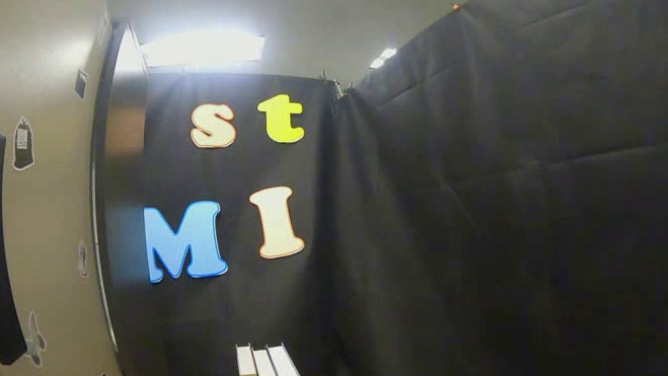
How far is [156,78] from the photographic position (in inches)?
46.05

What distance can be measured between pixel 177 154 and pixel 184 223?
0.296 metres

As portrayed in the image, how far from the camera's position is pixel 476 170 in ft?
2.302

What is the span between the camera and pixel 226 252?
39.06 inches

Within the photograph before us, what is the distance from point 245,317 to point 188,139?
0.752 meters

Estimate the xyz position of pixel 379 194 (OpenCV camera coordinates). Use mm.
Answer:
(147, 20, 1043)

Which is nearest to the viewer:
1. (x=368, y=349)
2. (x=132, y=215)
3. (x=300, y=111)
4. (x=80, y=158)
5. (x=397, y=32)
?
(x=80, y=158)

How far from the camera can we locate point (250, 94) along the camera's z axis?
1.293 m

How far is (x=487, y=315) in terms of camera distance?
2.012 feet

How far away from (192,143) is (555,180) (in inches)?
44.05

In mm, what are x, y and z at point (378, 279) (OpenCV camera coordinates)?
(138, 306, 936)

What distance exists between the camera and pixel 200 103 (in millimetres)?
1195

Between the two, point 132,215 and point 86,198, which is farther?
point 132,215

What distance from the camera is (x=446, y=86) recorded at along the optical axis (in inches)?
31.79

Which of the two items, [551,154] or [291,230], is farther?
[291,230]

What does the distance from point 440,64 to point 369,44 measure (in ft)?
7.592

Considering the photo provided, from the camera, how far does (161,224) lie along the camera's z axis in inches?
37.82

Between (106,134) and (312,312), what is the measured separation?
34.04 inches

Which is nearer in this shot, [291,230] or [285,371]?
[285,371]

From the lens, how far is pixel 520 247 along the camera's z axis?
576mm

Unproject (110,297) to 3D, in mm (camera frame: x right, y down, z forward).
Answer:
(-292, 151, 331)

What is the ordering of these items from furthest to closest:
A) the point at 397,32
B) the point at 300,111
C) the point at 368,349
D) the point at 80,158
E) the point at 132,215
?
the point at 397,32 → the point at 300,111 → the point at 368,349 → the point at 132,215 → the point at 80,158

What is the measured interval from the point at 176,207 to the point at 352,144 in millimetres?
675
